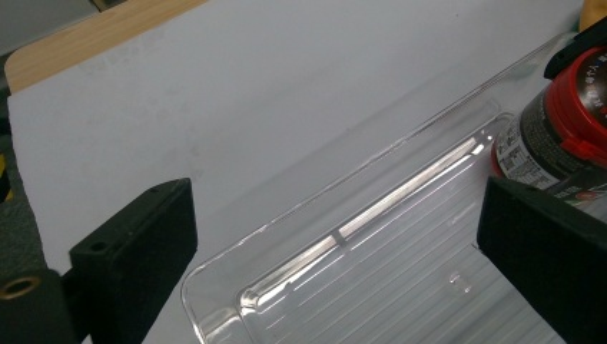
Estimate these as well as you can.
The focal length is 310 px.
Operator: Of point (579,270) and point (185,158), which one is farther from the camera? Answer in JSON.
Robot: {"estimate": "point (185,158)"}
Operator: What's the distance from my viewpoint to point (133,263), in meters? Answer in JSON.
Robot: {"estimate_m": 0.066}
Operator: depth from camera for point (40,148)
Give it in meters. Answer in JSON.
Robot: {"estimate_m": 0.266}
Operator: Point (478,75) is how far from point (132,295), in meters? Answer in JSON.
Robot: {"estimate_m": 0.295}
